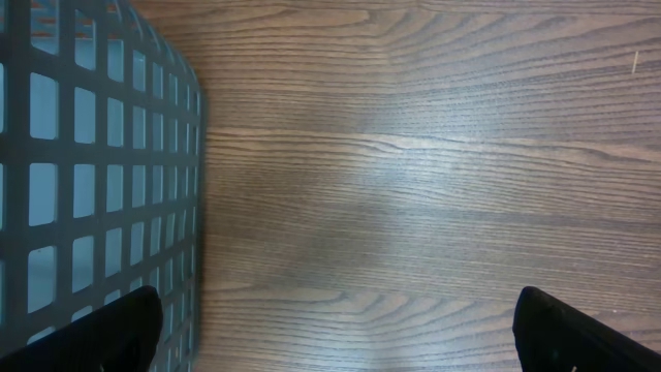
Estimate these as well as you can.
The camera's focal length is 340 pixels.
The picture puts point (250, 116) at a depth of 35.2 cm.
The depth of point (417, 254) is 34.3 cm.
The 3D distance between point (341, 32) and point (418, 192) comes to 18.0 cm.
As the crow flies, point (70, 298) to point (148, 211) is 8.6 cm.
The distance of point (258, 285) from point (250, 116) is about 18.0 cm.
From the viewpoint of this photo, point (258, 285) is 36.0 cm away.
